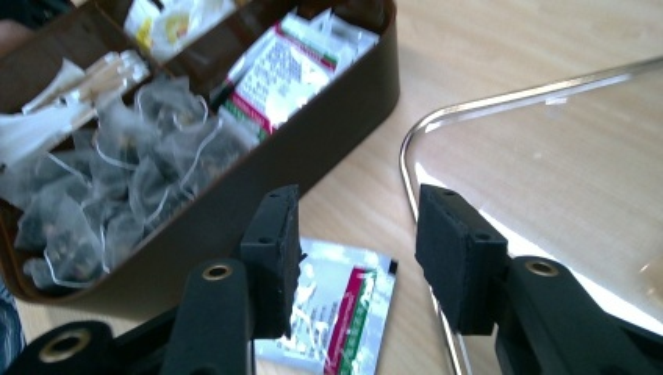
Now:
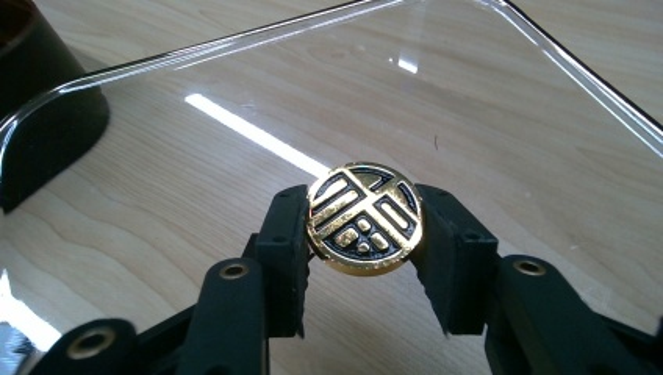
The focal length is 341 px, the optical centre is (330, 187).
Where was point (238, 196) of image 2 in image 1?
[545, 175]
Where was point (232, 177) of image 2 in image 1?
[534, 156]
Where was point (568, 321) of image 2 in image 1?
on the gripper
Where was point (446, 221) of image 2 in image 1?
on the gripper
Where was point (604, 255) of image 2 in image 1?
out of view
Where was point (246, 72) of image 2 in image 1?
[524, 50]
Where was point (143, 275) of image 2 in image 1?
hidden
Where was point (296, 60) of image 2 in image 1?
[579, 38]
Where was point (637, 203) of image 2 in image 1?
out of view
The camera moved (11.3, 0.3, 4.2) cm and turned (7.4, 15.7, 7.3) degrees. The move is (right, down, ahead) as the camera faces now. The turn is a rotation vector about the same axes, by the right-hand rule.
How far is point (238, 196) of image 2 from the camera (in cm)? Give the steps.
Match in image 1: (545, 175)
Lens distortion: small
Without the rotation = (545, 175) rotated by (-7.4, -15.7, -7.3) degrees = (431, 200)
Shift in x = 431 − 238 = 193 px
Pixels from centre = 431 − 330 = 101 px
Depth = (focal length × move right − pixels from centre × move ahead) / shift = (341 × 11.3 − 101 × 4.2) / 193 = (3853.3 − 424.2) / 193 = 3429.1 / 193 = 17.8 cm
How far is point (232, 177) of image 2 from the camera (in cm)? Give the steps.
Match in image 1: (534, 156)
Lens distortion: small
Without the rotation = (534, 156) rotated by (-7.4, -15.7, -7.3) degrees = (420, 184)
Shift in x = 420 − 232 = 188 px
Pixels from centre = 420 − 330 = 90 px
Depth = (focal length × move right − pixels from centre × move ahead) / shift = (341 × 11.3 − 90 × 4.2) / 188 = (3853.3 − 378) / 188 = 3475.3 / 188 = 18.5 cm
